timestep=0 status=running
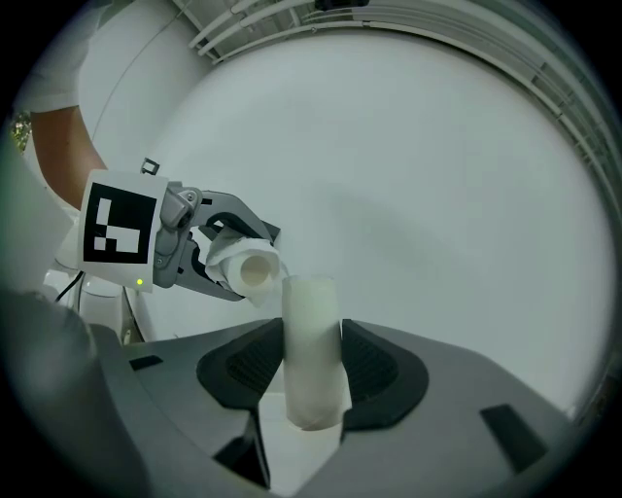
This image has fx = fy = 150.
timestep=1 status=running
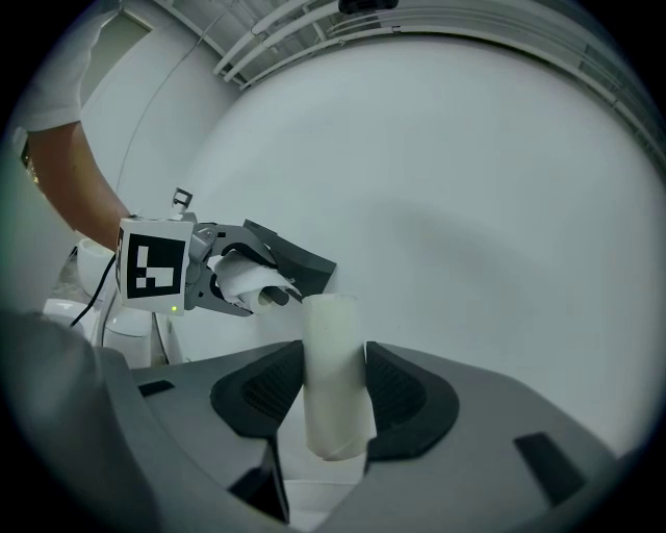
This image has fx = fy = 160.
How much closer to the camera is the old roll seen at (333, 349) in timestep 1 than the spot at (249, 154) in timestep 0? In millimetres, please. 276
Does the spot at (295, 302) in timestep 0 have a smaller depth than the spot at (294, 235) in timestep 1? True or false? true
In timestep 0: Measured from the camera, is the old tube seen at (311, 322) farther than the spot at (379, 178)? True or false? false
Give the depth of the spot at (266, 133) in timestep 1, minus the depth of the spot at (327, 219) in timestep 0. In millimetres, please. 217
